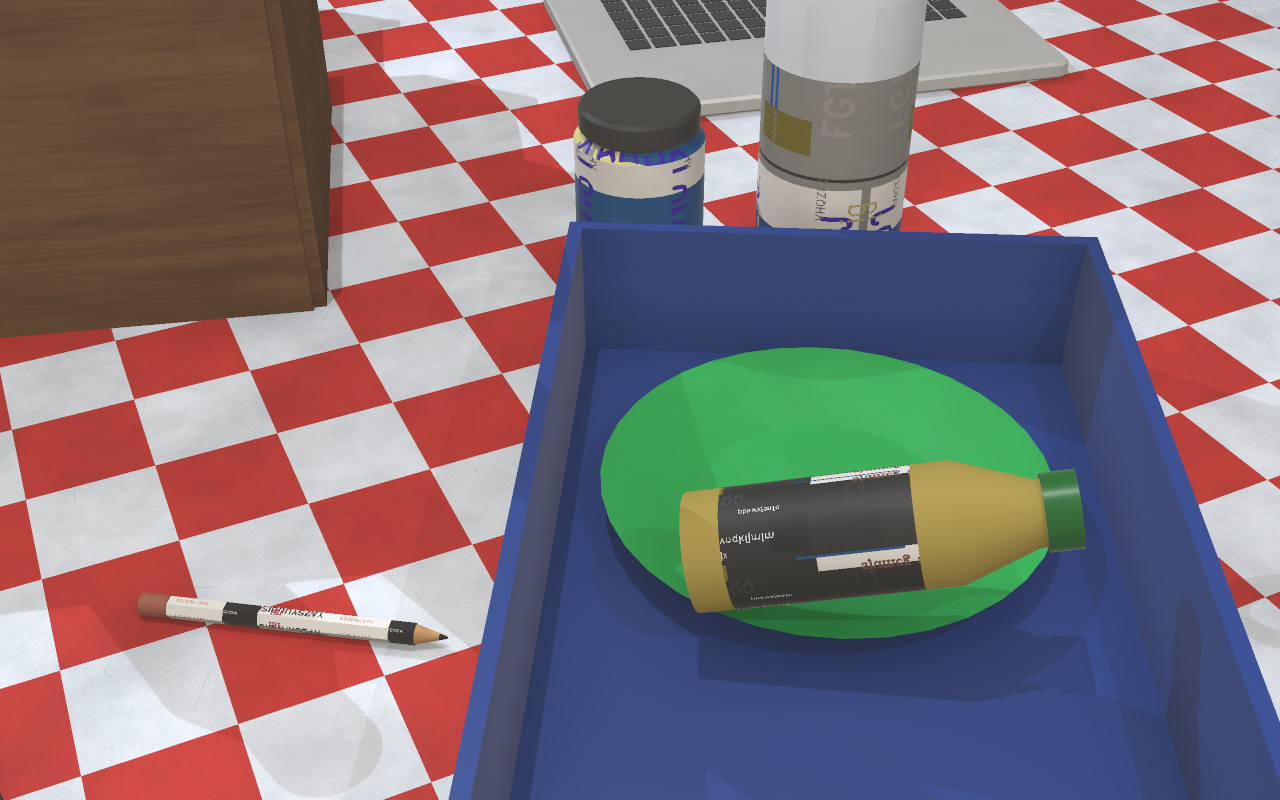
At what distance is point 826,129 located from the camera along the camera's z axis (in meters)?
0.69

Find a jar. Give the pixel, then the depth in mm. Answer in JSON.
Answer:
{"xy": [639, 153], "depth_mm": 748}

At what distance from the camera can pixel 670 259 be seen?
0.73 meters

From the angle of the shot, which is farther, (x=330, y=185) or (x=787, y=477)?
(x=330, y=185)

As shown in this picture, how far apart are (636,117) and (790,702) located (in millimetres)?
327

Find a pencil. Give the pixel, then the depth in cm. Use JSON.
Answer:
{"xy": [285, 619], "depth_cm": 59.5}

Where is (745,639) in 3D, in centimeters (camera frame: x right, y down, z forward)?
(4.3, 9.8, 59.2)

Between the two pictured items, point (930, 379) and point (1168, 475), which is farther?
point (930, 379)

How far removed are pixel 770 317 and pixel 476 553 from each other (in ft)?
0.67

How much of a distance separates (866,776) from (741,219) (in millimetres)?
423

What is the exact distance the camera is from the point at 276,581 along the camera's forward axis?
0.62 metres

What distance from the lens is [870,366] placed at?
718mm

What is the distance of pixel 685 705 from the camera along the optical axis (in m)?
0.56

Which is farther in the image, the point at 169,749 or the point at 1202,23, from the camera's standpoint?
the point at 1202,23

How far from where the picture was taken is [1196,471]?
683mm

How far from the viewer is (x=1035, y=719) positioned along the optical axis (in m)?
0.56

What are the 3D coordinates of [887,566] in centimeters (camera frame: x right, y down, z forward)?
(9.1, 6.1, 53.5)

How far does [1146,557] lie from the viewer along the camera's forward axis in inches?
23.21

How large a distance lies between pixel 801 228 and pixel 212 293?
12.51 inches
